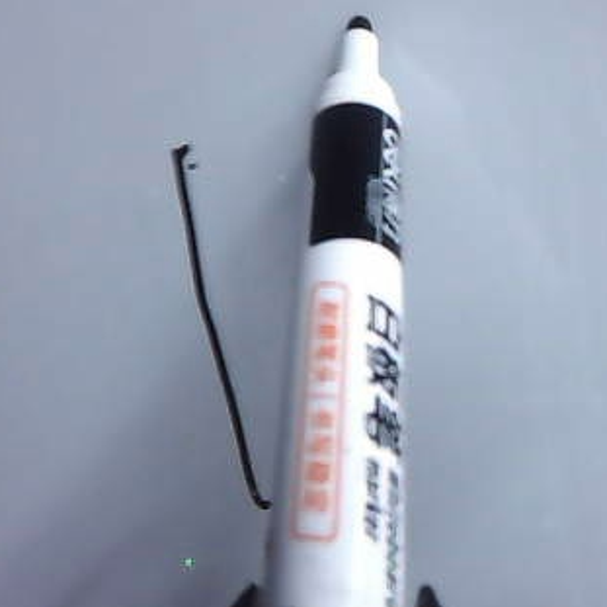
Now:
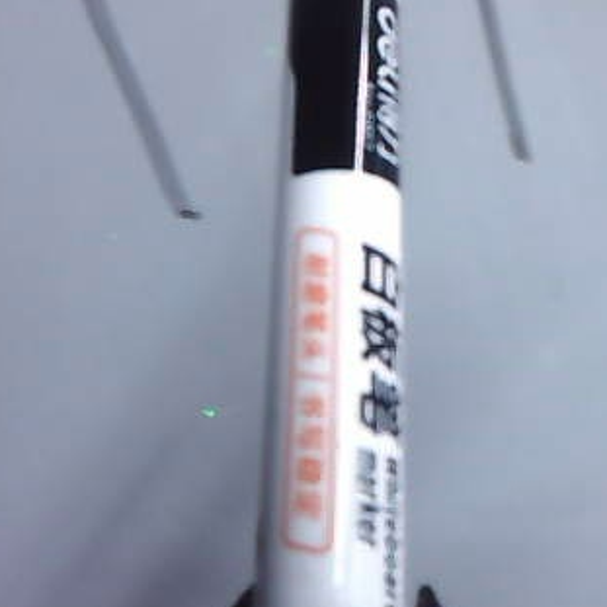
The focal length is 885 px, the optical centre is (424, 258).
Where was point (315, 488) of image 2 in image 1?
moved
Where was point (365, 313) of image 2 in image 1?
moved
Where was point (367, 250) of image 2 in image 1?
moved
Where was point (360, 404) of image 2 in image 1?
moved
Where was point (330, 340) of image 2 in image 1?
moved
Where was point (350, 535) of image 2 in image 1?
moved
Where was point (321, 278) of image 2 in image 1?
moved
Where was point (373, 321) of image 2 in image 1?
moved
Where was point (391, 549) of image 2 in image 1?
on the gripper
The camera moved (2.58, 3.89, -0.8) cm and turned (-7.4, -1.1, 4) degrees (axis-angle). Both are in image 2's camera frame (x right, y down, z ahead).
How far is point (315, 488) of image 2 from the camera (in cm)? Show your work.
In image 1: it moved, so can't triangulate
Depth ~ 8.2 cm
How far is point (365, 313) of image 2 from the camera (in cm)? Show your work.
In image 1: it moved, so can't triangulate
Depth ~ 8.9 cm
